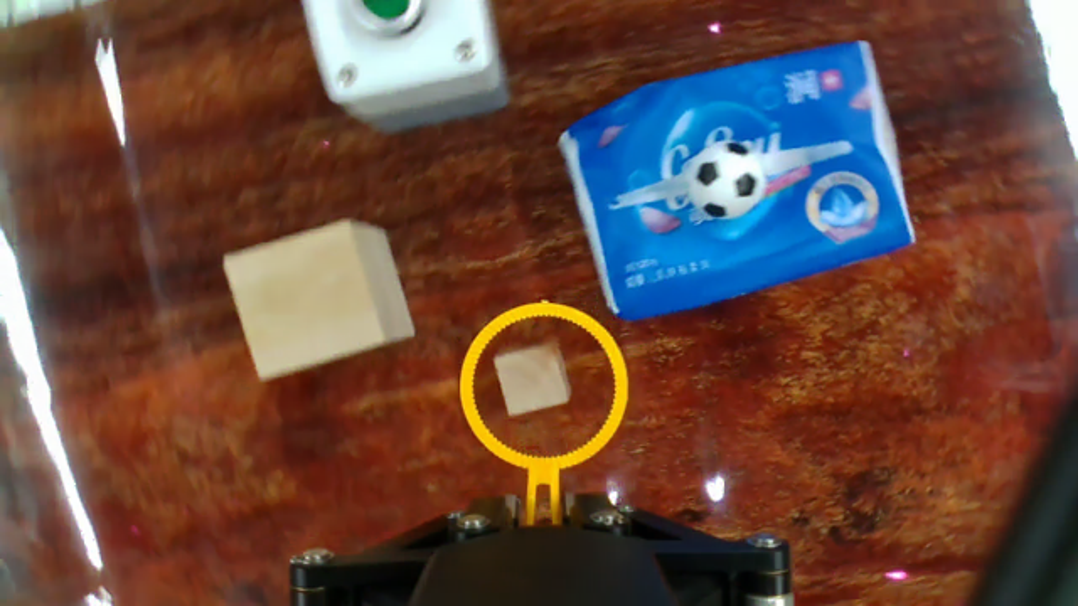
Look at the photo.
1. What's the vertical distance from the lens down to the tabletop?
40.1 cm.
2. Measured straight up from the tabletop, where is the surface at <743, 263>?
3.6 cm.
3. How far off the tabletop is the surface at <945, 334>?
0.0 cm.
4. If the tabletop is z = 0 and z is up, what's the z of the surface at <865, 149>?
4.2 cm.
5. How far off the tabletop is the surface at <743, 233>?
3.5 cm.
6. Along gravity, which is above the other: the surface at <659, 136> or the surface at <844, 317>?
The surface at <659, 136>.
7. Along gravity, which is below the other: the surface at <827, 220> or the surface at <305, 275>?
The surface at <827, 220>.
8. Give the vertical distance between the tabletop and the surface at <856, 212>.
4.0 cm.
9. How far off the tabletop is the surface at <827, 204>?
3.7 cm.
